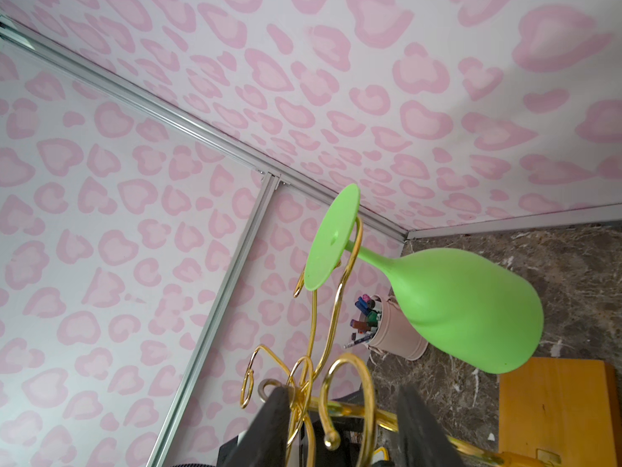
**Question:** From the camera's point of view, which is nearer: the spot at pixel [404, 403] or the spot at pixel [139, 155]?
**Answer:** spot at pixel [404, 403]

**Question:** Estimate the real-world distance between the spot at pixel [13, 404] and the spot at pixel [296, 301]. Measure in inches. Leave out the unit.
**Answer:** 22.6

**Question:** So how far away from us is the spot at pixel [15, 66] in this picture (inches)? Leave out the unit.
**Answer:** 24.7

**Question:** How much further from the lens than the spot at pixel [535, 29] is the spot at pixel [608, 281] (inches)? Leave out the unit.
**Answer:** 3.2

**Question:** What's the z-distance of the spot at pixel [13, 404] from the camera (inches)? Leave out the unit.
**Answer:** 23.8

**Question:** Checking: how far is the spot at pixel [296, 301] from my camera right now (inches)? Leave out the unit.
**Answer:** 29.2

